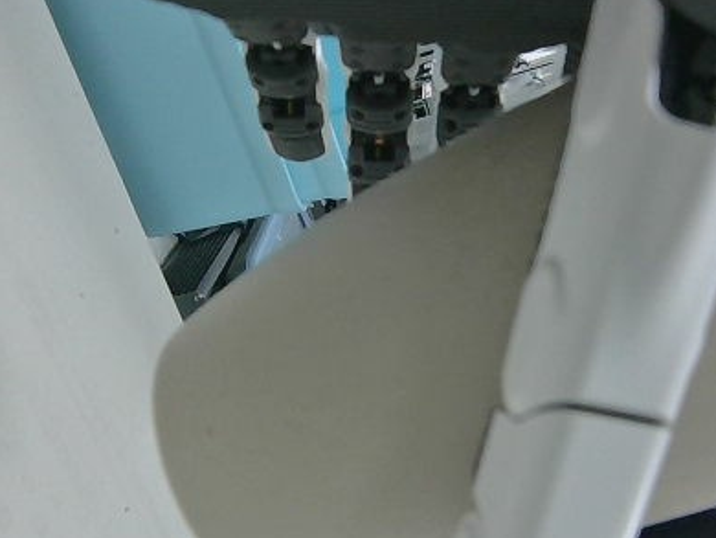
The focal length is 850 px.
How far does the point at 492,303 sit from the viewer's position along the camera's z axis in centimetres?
10.9

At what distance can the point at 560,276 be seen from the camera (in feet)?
0.266

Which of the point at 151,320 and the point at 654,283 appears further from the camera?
the point at 151,320

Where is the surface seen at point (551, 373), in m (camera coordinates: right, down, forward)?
(0.019, 0.010, 0.082)

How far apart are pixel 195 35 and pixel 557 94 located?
1.222 feet

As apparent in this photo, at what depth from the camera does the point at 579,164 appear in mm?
79

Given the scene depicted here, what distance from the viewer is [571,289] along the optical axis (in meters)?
0.080

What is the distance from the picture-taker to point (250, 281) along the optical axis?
12.9cm

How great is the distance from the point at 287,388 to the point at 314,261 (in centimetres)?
1.8

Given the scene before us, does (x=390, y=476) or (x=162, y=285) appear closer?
(x=390, y=476)

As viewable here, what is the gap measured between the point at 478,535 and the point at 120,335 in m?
0.359

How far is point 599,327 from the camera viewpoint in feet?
0.258

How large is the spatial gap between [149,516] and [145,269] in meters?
0.135

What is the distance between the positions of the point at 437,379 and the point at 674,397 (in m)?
0.036

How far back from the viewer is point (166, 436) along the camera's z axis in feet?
0.419

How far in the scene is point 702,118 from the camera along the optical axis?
0.237 feet

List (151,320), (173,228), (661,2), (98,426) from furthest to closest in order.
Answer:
(173,228) > (151,320) > (98,426) > (661,2)

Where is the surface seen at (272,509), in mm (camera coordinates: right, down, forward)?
(-12, 34, 122)

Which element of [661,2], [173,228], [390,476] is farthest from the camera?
[173,228]

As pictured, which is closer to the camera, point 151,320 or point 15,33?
point 15,33

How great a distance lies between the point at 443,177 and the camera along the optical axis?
0.115 m

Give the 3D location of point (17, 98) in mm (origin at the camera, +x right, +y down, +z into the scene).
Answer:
(-156, -78, 391)
